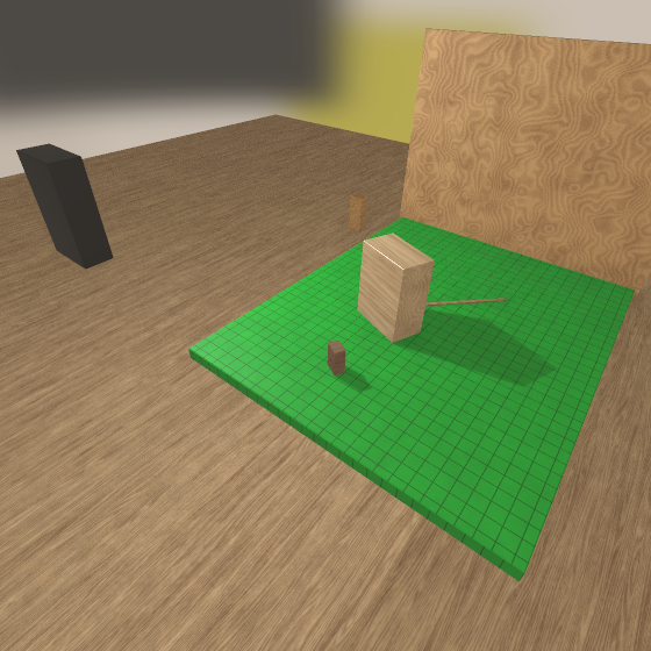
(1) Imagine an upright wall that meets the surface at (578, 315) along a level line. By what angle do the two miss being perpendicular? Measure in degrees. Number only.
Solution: 0
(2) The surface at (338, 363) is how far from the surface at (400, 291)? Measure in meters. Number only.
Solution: 0.189
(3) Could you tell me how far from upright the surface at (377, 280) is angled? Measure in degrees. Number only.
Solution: 0
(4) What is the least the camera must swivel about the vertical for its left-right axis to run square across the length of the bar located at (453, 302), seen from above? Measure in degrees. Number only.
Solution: 81
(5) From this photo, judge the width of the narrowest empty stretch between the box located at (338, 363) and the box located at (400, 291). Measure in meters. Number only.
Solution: 0.136
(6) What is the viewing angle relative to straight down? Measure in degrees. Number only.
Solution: 52
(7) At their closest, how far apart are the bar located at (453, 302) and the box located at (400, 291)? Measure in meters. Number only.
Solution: 0.010
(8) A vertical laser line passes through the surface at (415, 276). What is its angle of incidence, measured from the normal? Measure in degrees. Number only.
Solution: 90
